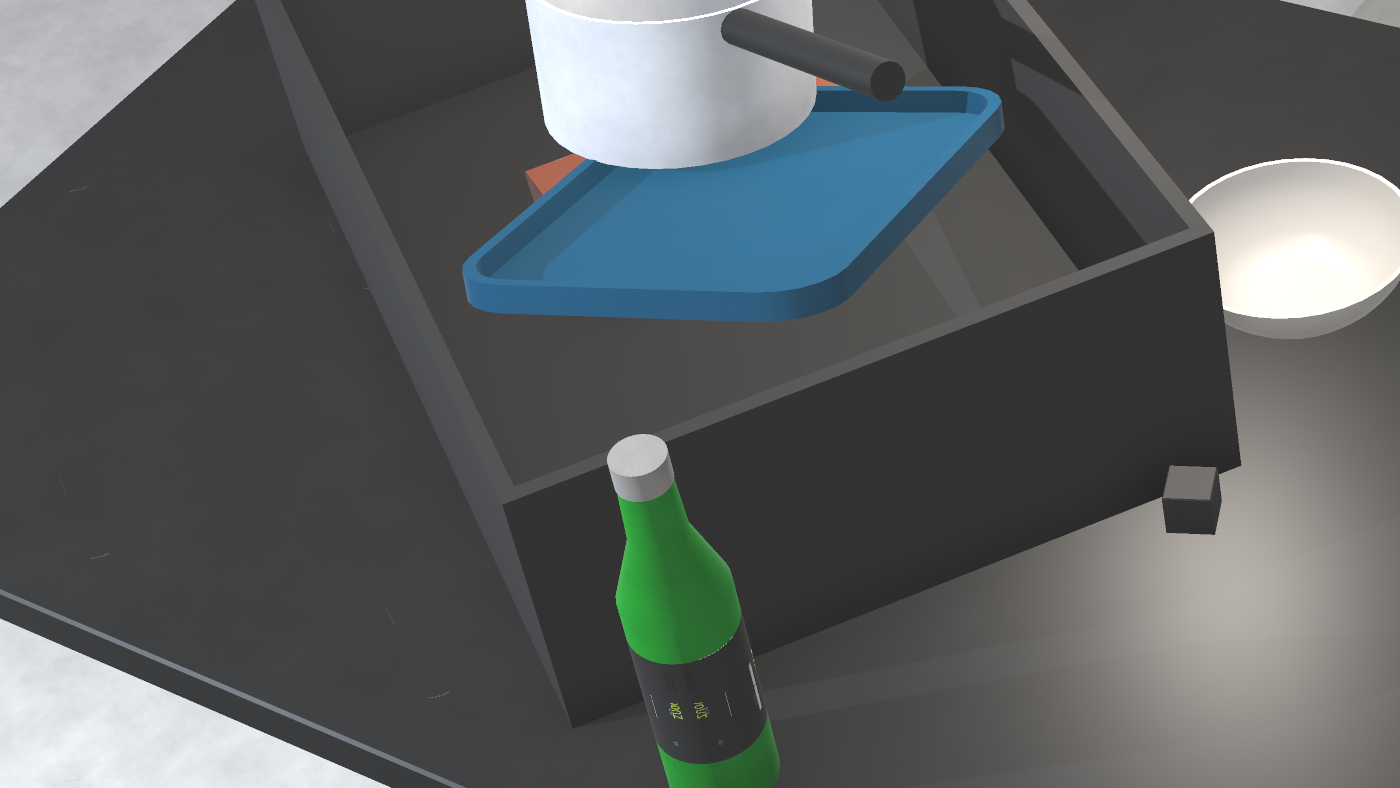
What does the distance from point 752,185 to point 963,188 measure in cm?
20.8

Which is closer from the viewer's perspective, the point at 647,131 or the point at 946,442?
the point at 946,442

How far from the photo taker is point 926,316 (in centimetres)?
205.3

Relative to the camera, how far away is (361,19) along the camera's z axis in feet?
7.390

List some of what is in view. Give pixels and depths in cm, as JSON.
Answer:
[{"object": "tray", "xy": [741, 217], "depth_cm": 193.3}, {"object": "cube", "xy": [1192, 500], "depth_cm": 186.2}]

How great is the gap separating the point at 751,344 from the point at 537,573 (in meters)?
0.327

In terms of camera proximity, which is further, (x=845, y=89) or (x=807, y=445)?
(x=845, y=89)

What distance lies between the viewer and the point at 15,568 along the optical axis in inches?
80.46

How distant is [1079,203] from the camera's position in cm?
200.1

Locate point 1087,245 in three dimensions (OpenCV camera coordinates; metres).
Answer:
(0.228, -0.087, 2.018)

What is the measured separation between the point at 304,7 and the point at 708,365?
393 mm

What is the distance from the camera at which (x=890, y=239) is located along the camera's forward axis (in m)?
1.855

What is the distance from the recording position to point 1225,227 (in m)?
2.031

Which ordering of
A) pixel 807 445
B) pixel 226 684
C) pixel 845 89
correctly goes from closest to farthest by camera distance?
pixel 807 445
pixel 226 684
pixel 845 89

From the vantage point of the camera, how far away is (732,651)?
173.0 centimetres

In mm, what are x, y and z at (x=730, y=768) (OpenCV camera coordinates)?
(16, 193, 1772)

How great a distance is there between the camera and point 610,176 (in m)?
2.028

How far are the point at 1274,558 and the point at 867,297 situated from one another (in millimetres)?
338
